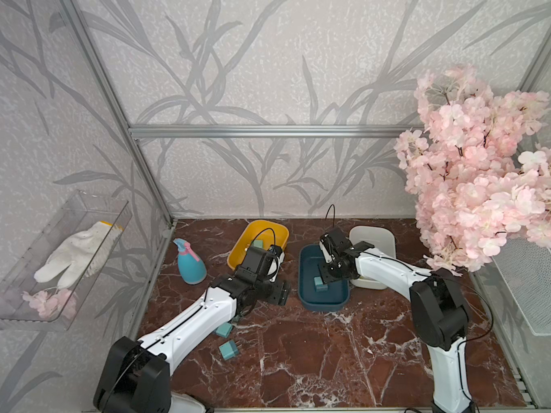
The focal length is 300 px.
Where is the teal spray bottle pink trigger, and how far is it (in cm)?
(193, 272), 100.6 cm
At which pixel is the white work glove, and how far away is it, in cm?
(84, 253), 70.1 cm
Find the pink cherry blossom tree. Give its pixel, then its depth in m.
(474, 182), 0.541 m
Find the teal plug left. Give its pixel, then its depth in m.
(225, 330), 0.904 m
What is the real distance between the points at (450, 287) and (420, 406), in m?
0.417
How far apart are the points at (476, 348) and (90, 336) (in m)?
1.104
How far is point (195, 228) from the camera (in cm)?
120.6
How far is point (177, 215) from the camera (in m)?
1.254
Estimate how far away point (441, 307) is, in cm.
57.6
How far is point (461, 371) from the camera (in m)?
0.604
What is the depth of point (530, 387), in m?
0.865
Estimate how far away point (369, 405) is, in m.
0.793
